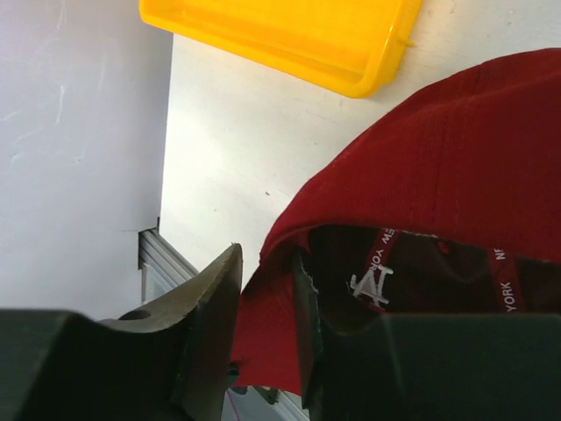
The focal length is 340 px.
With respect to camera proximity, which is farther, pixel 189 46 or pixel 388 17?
pixel 189 46

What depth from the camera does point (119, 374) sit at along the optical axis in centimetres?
4.9

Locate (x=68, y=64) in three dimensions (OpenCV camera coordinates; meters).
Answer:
(-0.300, -0.214, 0.480)

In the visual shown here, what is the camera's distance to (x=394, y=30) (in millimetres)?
247

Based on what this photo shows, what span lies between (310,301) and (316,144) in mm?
314

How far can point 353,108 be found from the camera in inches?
13.47

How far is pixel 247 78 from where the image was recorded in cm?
43.2

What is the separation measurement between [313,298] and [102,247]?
67.9 centimetres

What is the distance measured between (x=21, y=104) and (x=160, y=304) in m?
0.530

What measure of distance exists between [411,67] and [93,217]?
57.3 cm

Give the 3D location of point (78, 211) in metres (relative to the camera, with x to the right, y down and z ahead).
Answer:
(-0.354, -0.007, 0.595)

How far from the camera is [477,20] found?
25.8 cm

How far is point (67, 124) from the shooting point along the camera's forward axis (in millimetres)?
515

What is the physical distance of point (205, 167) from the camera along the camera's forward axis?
0.532 metres

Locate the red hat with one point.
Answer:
(456, 149)

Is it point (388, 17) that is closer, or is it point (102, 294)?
point (388, 17)

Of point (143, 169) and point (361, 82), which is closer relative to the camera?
point (361, 82)

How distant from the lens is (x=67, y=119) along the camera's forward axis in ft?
1.681
